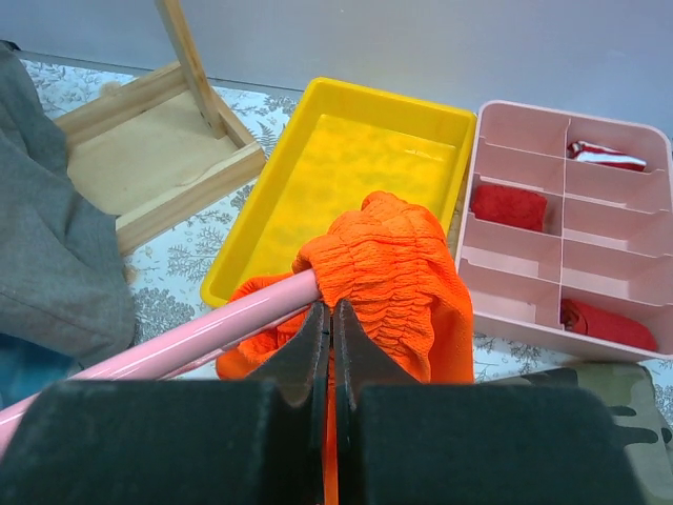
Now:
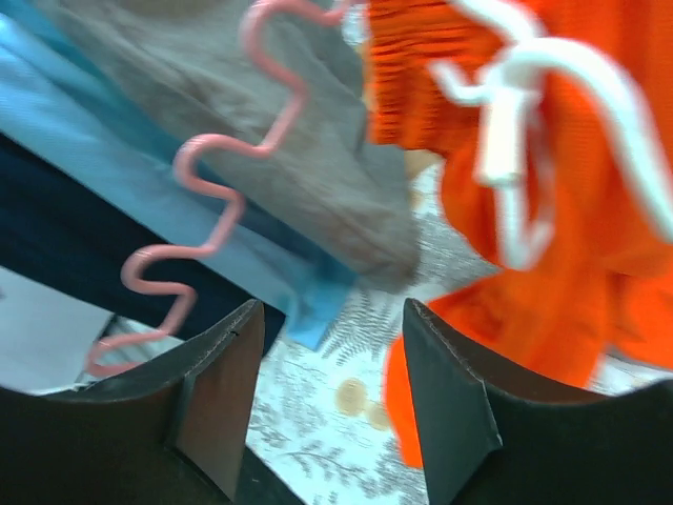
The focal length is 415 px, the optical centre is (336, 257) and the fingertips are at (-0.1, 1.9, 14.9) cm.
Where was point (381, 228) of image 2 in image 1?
[96, 313]
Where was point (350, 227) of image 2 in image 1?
[63, 319]
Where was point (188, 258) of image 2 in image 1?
out of view
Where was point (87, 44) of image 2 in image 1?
out of view
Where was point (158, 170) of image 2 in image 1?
out of view
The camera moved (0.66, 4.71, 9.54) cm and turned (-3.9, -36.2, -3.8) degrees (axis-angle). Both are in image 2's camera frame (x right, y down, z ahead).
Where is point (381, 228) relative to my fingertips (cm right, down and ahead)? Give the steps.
Same point in image 1: (96, 313)
Lens distortion: small
Without the rotation = (96, 313) rotated by (3.9, 36.2, 3.8) degrees = (379, 273)
Disparity in y = 273 - 228 = 45 px
Pixels from centre = 273 - 257 = 16 px
Depth = (focal length * move down - pixels from centre * move ahead) / disparity = (415 * 4.71 - 16 * 9.54) / 45 = (1954.65 - 152.64) / 45 = 1802.01 / 45 = 40.0 cm
Right of the camera = (x - centre x) * depth / focal length = (381 - 336) * 40.0 / 415 = 4.3 cm
Down from the camera = (y - centre y) * depth / focal length = (228 - 257) * 40.0 / 415 = -2.8 cm
Offset = (right, down, depth) - fingertips = (4.3, -2.8, 40.0) - (-0.1, 1.9, 14.9) = (4.4, -4.7, 25.1) cm
Would closing now pinch that exact spot? no
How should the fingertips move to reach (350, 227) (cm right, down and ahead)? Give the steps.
Same point in image 1: (63, 319)
Lens distortion: small
Without the rotation = (63, 319) rotated by (3.9, 36.2, 3.8) degrees = (355, 275)
Disparity in y = 275 - 227 = 48 px
Pixels from centre = 275 - 257 = 18 px
Depth = (focal length * move down - pixels from centre * move ahead) / disparity = (415 * 4.71 - 18 * 9.54) / 48 = (1954.65 - 171.72) / 48 = 1782.93 / 48 = 37.1 cm
Right of the camera = (x - centre x) * depth / focal length = (350 - 336) * 37.1 / 415 = 1.3 cm
Down from the camera = (y - centre y) * depth / focal length = (227 - 257) * 37.1 / 415 = -2.7 cm
Offset = (right, down, depth) - fingertips = (1.3, -2.7, 37.1) - (-0.1, 1.9, 14.9) = (1.4, -4.6, 22.2) cm
Would closing now pinch that exact spot? no
